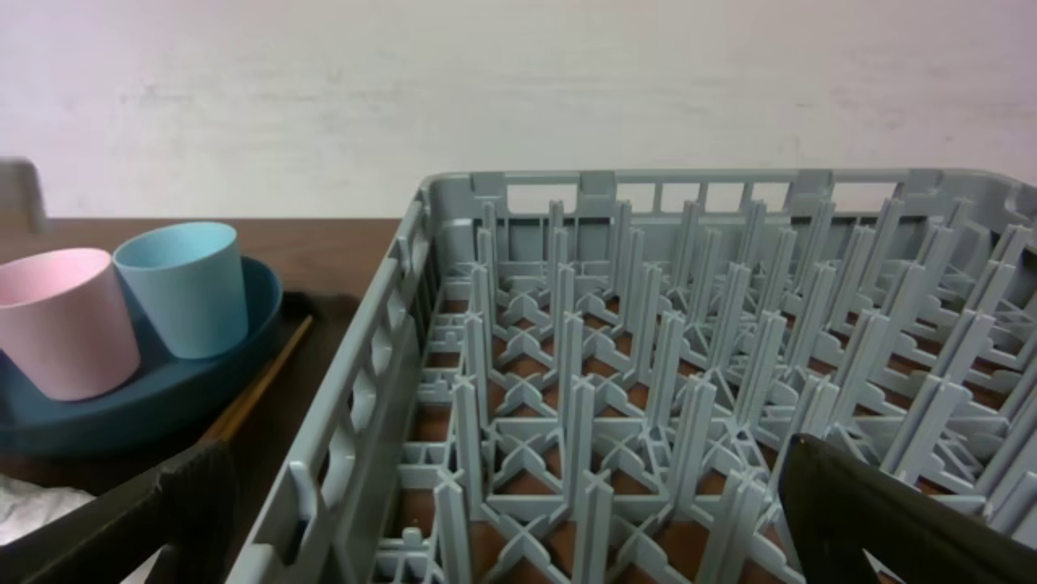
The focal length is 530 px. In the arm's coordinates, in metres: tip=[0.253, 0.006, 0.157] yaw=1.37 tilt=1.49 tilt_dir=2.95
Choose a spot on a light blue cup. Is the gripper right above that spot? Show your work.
Light blue cup: pixel (174, 273)
Going straight down, the gripper lands: below the picture
Gap right in the picture: about -0.221 m
Gap up in the picture: about 0.227 m
Picture right, in the arm's axes = (cos(yaw), sin(yaw)) = (cos(1.37), sin(1.37)) = (0.199, 0.980)
Picture up, in the arm's axes = (-sin(yaw), cos(yaw)) = (-0.980, 0.199)
Move = gap right * picture right + gap up * picture up = -0.221 * (0.199, 0.980) + 0.227 * (-0.980, 0.199) = (-0.266, -0.171) m
Target = tip + move = (0.253, 0.006) + (-0.266, -0.171) = (-0.013, -0.165) m
Length of the move = sqrt((-0.266)^2 + (-0.171)^2) = 0.316 m
Lined up (within 0.02 m)? 0.316 >= 0.02, so no
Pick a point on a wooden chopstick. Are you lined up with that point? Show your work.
Wooden chopstick: pixel (229, 422)
Going straight down, the gripper lands: below the picture
Gap right in the picture: about -0.185 m
Gap up in the picture: about 0.178 m
Picture right, in the arm's axes = (cos(yaw), sin(yaw)) = (cos(1.37), sin(1.37)) = (0.199, 0.980)
Picture up, in the arm's axes = (-sin(yaw), cos(yaw)) = (-0.980, 0.199)
Move = gap right * picture right + gap up * picture up = -0.185 * (0.199, 0.980) + 0.178 * (-0.980, 0.199) = (-0.211, -0.146) m
Target = tip + move = (0.253, 0.006) + (-0.211, -0.146) = (0.042, -0.140) m
Length of the move = sqrt((-0.211)^2 + (-0.146)^2) = 0.257 m
Lined up (within 0.02 m)? 0.257 >= 0.02, so no
